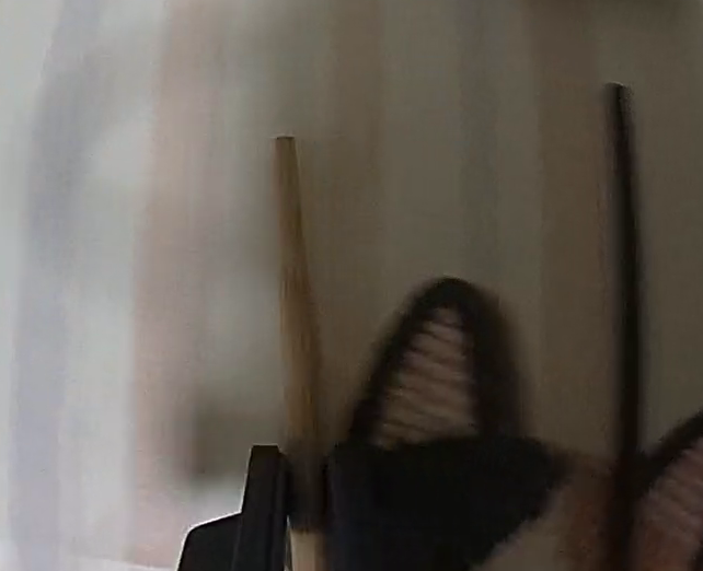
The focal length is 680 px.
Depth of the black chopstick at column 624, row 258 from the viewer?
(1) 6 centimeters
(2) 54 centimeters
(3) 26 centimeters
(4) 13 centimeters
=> (4)
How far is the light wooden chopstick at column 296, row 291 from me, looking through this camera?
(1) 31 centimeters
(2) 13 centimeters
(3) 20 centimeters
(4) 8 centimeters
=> (2)
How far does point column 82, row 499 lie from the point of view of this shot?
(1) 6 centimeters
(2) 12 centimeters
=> (2)
